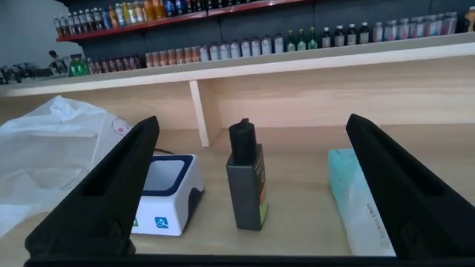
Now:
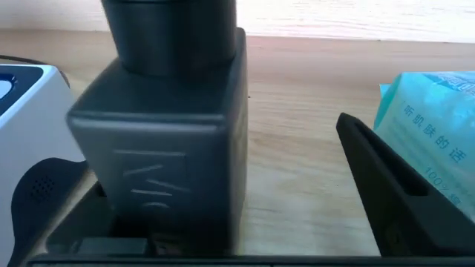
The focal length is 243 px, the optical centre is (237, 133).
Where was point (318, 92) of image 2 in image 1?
[309, 160]
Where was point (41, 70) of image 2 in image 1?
[192, 156]
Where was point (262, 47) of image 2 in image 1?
[280, 135]
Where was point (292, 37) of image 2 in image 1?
[297, 129]
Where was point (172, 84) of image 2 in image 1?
[246, 161]
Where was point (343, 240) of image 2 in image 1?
[310, 223]
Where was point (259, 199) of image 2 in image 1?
[275, 209]
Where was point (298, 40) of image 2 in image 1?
[301, 130]
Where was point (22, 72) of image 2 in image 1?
[186, 157]
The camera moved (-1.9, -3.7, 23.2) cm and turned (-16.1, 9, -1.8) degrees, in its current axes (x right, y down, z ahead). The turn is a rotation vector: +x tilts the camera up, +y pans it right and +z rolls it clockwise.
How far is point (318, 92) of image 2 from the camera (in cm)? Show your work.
Same point in image 1: (309, 160)
Lens distortion: small
Without the rotation = (309, 160) rotated by (16.1, -9, 1.8) degrees = (269, 93)
Shift in x = 269 - 318 = -49 px
Pixels from centre = 269 - 237 = 32 px
Depth = (focal length * move right - pixels from centre * move ahead) / shift = (243 * (-1.9) - 32 * 23.2) / (-49) = (-461.7 - 742.4) / (-49) = -1204.1 / (-49) = 24.6 cm
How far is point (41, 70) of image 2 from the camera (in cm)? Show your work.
Same point in image 1: (192, 156)
Lens distortion: small
Without the rotation = (192, 156) rotated by (16.1, -9, 1.8) degrees = (150, 84)
Shift in x = 150 - 41 = 109 px
Pixels from centre = 150 - 237 = -87 px
Depth = (focal length * move right - pixels from centre * move ahead) / shift = (243 * (-1.9) - (-87) * 23.2) / 109 = (-461.7 - (-2018.4)) / 109 = 1556.7 / 109 = 14.3 cm
